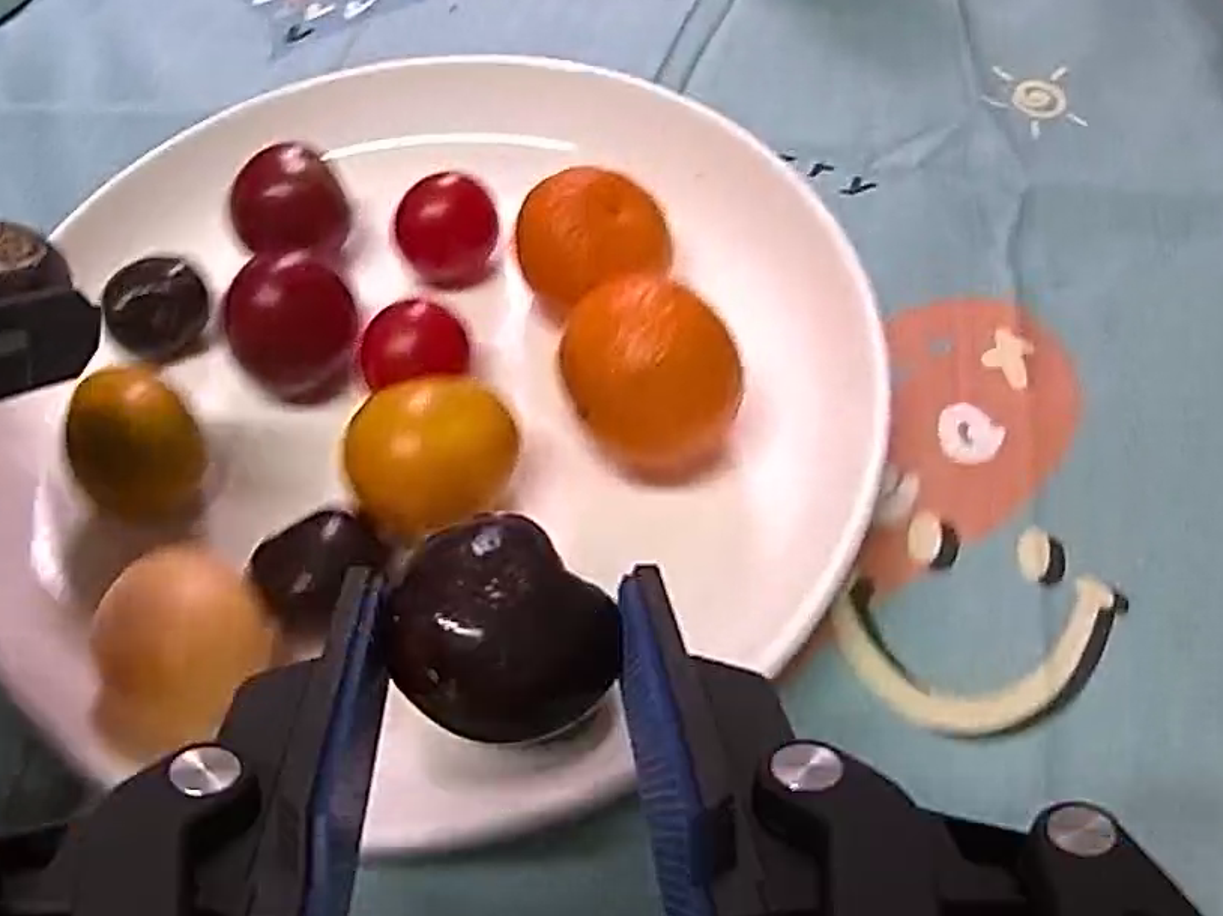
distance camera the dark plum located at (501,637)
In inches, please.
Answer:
Around 4.5 inches.
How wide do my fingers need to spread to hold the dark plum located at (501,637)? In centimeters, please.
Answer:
I'd estimate 3.3 centimeters.
